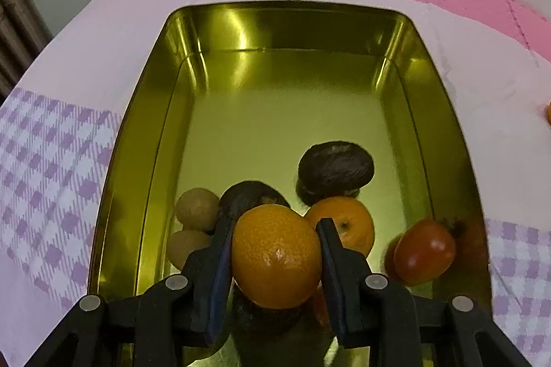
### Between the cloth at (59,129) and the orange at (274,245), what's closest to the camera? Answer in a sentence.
Of the orange at (274,245) and the cloth at (59,129), the one nearer the lens is the orange.

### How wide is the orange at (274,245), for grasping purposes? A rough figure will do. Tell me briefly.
Width-wise, the orange at (274,245) comes in at 3 cm.

